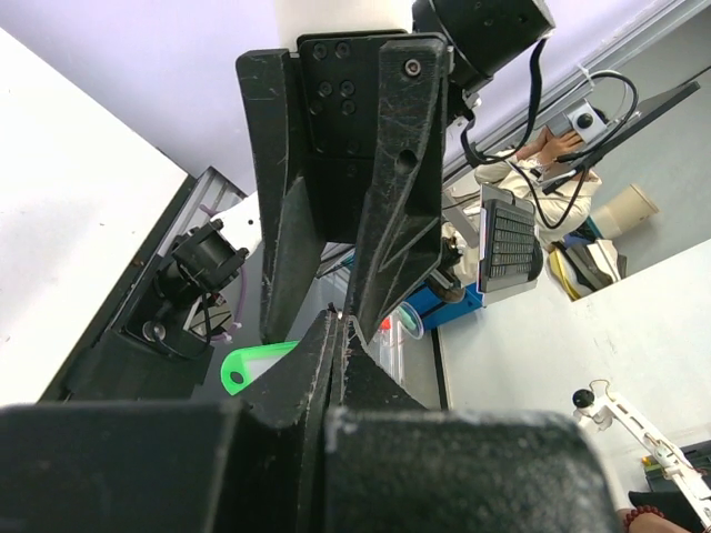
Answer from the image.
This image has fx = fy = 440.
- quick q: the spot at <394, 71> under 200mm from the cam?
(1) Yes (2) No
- (1)
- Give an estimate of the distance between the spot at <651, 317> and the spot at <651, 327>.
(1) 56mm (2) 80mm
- (1)
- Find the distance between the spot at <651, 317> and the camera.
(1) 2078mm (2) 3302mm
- (1)
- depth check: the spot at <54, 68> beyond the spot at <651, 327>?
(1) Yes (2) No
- (2)
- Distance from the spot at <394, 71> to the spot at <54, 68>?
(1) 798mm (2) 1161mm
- (1)
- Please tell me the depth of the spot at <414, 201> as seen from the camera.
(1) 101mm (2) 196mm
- (2)
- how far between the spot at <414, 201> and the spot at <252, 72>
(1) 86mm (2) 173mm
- (1)
